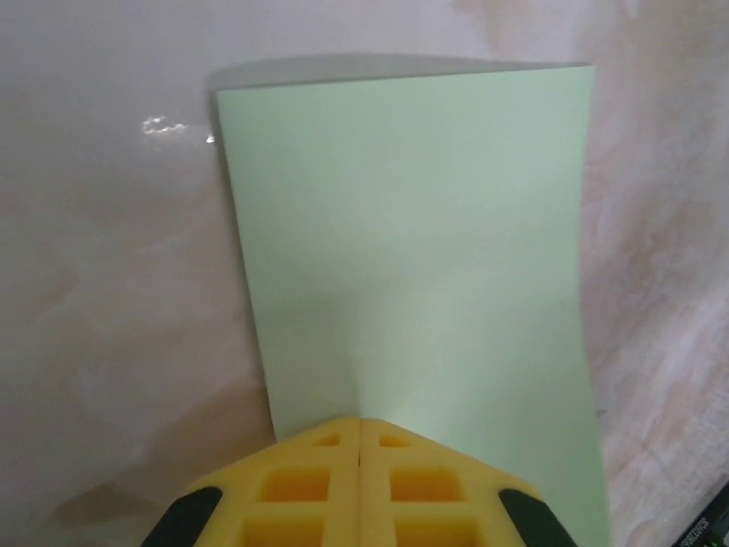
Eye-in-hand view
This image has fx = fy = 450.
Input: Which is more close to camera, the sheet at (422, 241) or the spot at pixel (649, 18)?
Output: The sheet at (422, 241) is closest.
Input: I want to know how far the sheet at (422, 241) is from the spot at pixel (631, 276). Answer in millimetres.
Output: Somewhere around 107 mm.
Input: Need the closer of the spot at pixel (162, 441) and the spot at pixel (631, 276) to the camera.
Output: The spot at pixel (162, 441), it seems.
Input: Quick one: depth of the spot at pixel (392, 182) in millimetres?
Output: Depth: 86 mm.
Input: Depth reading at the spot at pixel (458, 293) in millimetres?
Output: Its depth is about 107 mm.
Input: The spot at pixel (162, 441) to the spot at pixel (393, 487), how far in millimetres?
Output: approx 40 mm
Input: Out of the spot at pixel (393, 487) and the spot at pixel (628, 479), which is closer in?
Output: The spot at pixel (393, 487), by the look of it.
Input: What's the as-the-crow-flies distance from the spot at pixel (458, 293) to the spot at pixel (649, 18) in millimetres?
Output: Close to 90 mm.
